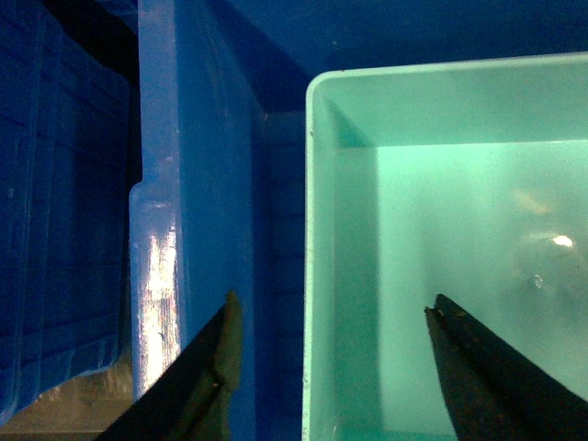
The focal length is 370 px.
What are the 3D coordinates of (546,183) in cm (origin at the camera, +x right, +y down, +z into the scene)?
(18.7, -3.5, 28.7)

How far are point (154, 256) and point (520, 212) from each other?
267mm

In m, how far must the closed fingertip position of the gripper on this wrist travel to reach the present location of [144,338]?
0.086

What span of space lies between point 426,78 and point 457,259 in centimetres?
15.0

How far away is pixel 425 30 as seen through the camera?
0.715 feet

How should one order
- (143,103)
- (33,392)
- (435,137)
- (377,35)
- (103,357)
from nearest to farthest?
(143,103), (377,35), (435,137), (33,392), (103,357)

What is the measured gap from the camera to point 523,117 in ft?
0.794

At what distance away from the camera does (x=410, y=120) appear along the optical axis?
249mm

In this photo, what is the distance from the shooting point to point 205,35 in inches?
7.46

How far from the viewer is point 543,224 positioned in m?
0.286

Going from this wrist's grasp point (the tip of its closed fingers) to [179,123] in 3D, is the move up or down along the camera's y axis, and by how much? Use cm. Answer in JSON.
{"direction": "up", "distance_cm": 6.7}

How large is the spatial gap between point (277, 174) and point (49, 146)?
10.05 inches

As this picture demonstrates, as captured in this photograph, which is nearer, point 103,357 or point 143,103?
point 143,103

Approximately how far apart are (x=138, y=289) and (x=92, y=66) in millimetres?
427

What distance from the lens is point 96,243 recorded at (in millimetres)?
457

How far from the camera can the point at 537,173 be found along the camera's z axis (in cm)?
28.8

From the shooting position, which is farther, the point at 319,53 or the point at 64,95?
the point at 64,95

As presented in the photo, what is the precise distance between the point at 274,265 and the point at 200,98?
16.4 centimetres

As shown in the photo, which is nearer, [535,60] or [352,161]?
[535,60]

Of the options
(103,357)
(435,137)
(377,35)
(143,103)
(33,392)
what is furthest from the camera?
(103,357)

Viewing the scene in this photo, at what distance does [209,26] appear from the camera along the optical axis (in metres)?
0.197

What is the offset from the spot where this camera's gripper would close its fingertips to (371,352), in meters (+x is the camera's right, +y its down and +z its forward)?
(0.045, 0.074, 0.192)

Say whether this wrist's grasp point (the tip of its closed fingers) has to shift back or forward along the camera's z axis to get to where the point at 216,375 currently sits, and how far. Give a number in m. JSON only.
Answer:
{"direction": "back", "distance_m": 0.022}

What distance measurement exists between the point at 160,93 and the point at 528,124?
9.31 inches

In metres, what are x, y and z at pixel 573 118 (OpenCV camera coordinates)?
(0.178, -0.073, 0.246)

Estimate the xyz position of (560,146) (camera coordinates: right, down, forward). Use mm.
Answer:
(198, -64, 286)

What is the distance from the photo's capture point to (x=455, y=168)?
0.967ft
